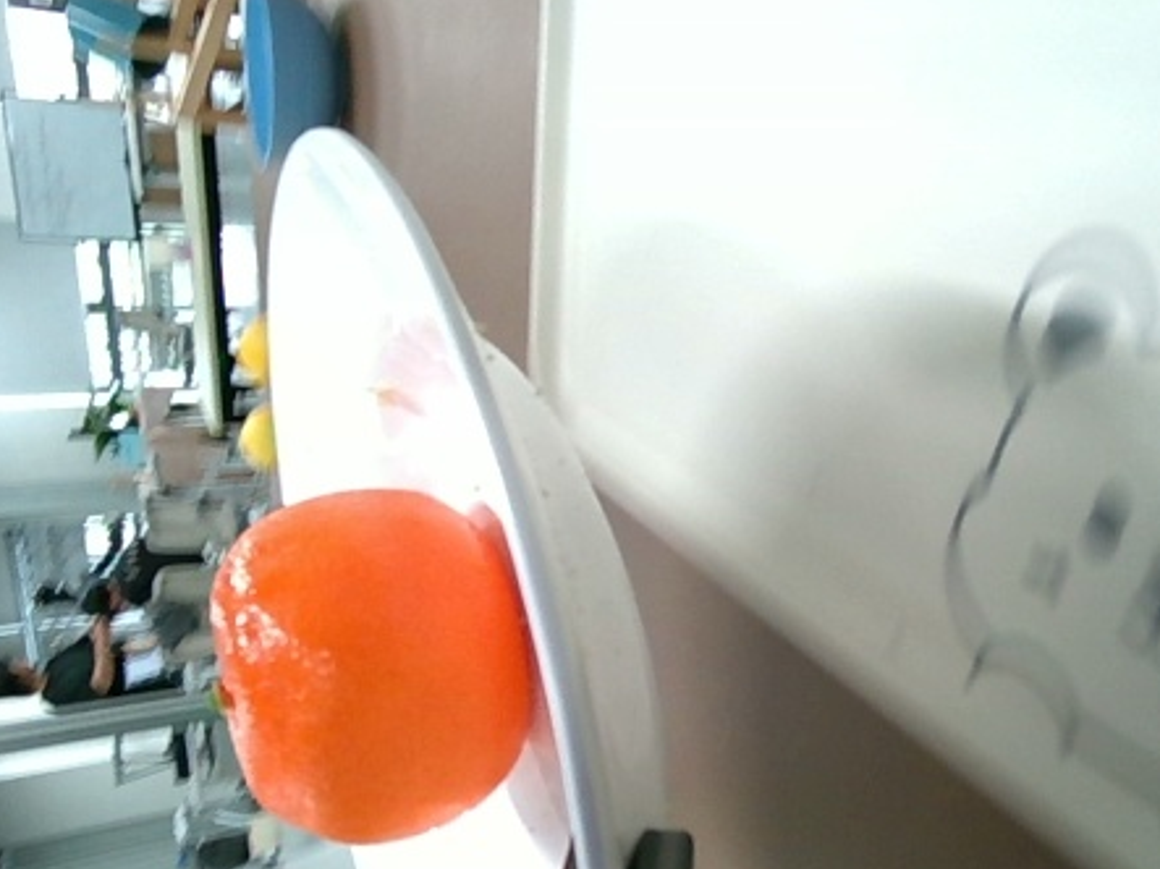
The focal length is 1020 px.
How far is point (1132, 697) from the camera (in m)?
0.184
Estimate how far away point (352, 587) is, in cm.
18.5
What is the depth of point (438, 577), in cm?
19.1
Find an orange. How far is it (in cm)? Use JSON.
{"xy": [373, 653], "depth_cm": 18.3}
